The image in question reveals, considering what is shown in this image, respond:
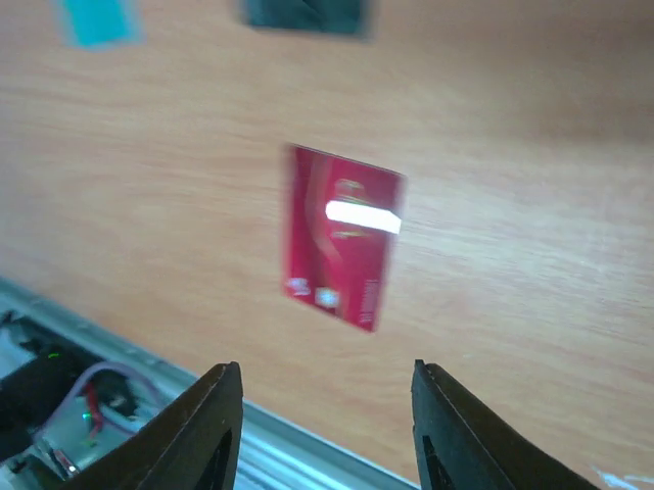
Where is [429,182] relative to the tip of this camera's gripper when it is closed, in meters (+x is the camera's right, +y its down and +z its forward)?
(0.038, -0.056, 0.052)

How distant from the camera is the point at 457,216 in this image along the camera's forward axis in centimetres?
14.8

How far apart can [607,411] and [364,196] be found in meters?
0.125

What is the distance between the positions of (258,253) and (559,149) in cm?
14.5

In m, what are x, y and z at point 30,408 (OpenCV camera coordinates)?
(-0.287, 0.163, 0.389)

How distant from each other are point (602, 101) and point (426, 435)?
0.332 feet

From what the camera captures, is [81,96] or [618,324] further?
[81,96]

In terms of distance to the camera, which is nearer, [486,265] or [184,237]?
[486,265]

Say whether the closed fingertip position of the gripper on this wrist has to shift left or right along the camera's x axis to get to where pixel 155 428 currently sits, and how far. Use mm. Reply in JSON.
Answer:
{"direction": "left", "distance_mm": 27}

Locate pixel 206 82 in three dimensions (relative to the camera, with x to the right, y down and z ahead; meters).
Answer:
(-0.052, -0.071, 0.178)

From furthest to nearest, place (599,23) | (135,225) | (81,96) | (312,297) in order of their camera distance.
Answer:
(135,225) > (81,96) > (312,297) > (599,23)

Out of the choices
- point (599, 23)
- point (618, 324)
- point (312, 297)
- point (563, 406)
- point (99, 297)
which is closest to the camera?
point (599, 23)

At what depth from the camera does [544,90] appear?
0.383ft

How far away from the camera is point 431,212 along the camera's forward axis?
15.2 centimetres

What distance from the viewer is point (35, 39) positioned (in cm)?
22.8

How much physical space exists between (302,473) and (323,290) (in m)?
0.181

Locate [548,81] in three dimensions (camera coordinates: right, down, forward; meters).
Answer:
(0.065, -0.047, 0.115)

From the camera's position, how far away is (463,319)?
0.166 m

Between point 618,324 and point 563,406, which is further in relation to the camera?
point 563,406

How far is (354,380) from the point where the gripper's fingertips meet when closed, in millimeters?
133

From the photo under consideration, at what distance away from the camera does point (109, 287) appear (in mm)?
328

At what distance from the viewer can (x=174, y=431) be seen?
0.206 feet

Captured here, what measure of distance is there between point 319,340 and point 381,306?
0.051 metres

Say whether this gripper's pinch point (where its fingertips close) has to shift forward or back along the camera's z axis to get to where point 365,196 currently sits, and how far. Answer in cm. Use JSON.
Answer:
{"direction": "forward", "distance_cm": 6.8}

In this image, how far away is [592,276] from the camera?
13.3cm

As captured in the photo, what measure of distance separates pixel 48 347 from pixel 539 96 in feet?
1.701

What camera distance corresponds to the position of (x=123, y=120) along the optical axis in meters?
0.221
